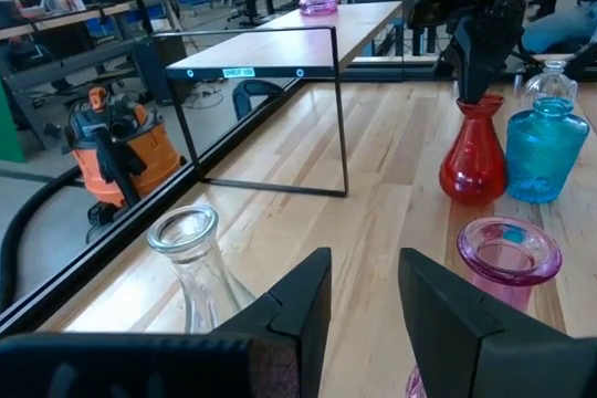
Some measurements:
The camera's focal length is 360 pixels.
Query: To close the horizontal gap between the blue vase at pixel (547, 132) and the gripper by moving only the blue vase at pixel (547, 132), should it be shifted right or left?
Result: Left
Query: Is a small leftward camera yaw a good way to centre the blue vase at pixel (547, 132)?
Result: No
